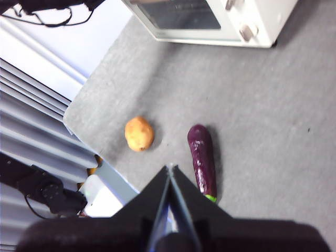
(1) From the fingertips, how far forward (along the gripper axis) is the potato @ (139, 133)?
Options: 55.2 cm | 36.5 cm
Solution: 36.5 cm
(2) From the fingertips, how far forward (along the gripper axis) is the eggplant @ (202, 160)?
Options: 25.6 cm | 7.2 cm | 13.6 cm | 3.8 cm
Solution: 25.6 cm
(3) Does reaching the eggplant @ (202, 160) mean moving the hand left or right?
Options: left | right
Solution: right
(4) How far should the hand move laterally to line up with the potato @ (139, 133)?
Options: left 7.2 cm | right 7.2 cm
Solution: left 7.2 cm
